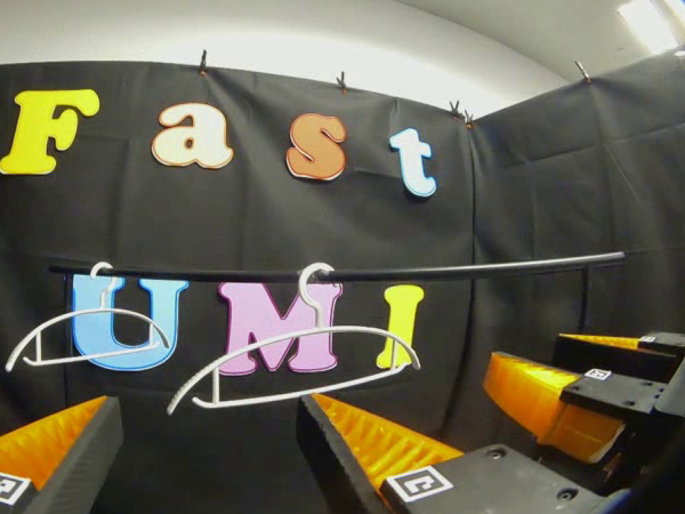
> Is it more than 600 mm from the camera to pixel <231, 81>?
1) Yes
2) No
1) Yes
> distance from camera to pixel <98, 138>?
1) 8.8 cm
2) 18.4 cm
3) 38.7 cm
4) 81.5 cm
4) 81.5 cm
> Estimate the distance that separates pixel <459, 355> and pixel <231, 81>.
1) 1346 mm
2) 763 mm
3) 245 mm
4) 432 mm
1) 1346 mm
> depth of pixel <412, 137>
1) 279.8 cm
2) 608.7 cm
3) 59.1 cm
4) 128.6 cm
4) 128.6 cm
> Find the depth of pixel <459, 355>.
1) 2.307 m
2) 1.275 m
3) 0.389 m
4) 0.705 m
2) 1.275 m
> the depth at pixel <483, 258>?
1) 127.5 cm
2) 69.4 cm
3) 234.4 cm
1) 127.5 cm
